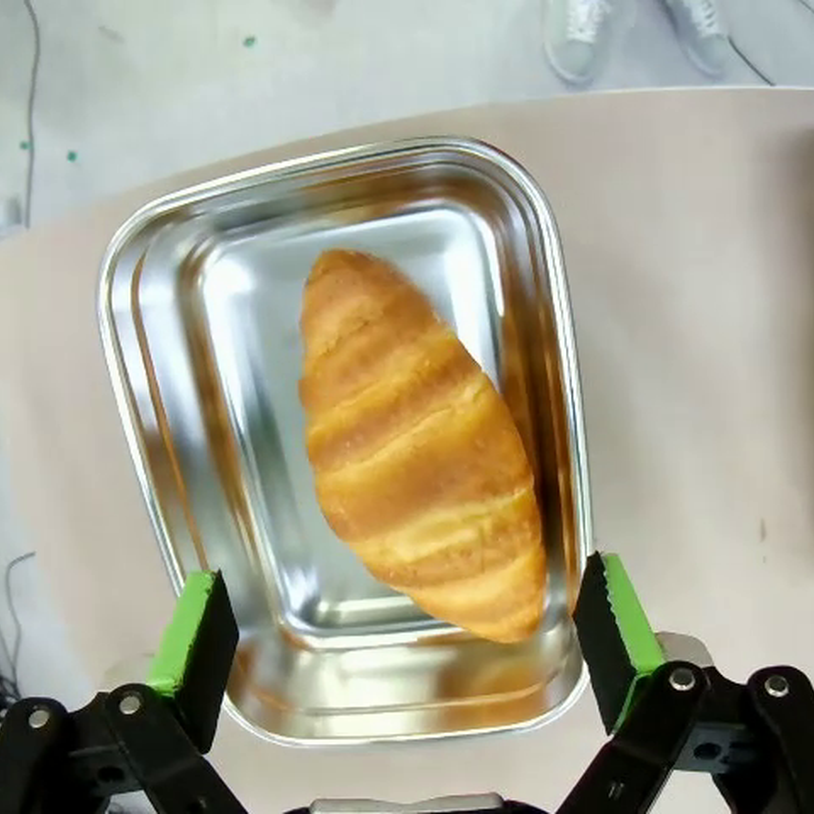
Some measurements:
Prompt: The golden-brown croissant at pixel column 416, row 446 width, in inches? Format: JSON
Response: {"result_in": 2.5}

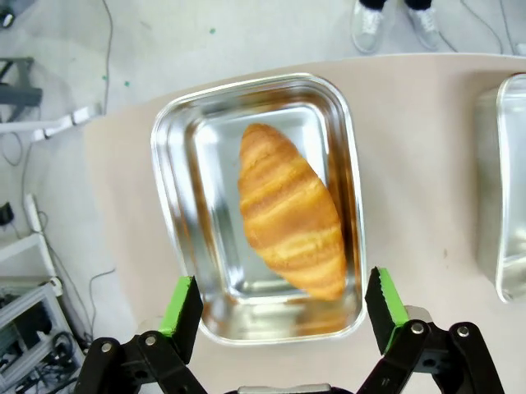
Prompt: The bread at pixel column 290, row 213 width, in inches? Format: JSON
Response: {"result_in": 2.5}

